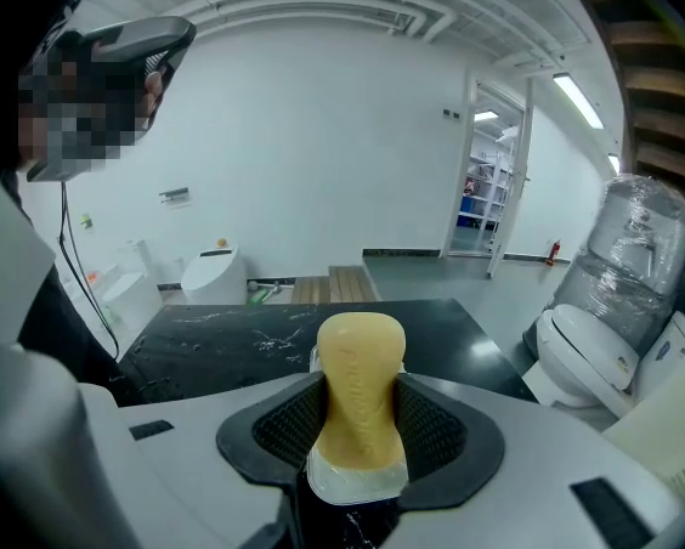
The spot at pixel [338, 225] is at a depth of 170 centimetres.
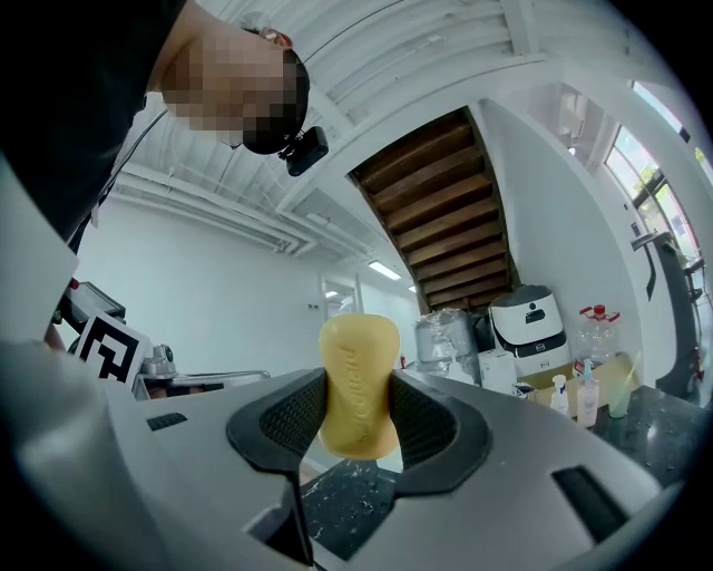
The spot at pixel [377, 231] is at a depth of 225 centimetres.
